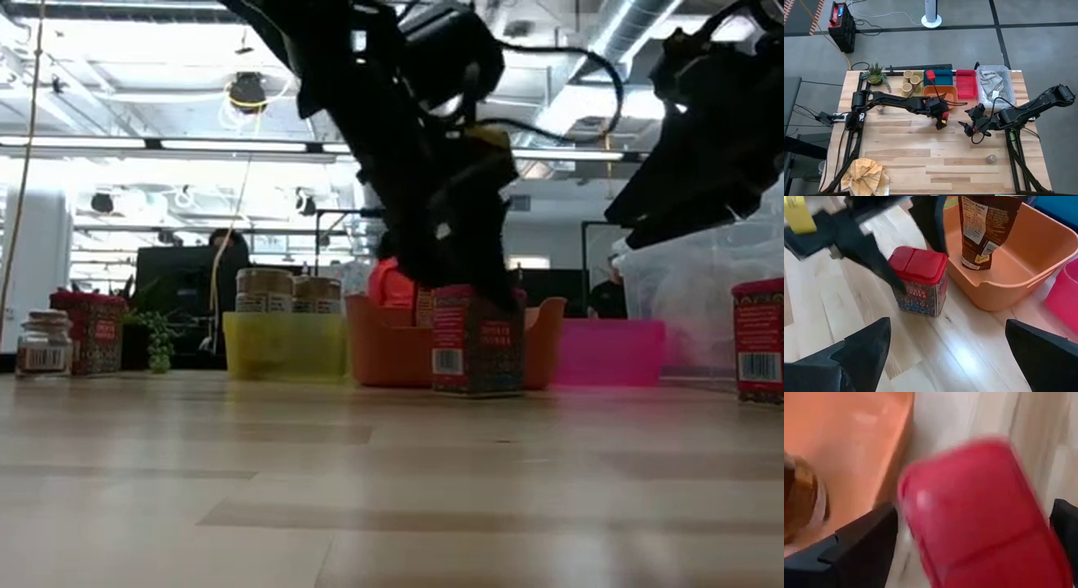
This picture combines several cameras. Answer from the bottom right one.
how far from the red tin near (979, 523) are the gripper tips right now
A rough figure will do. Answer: That's about 2 cm.
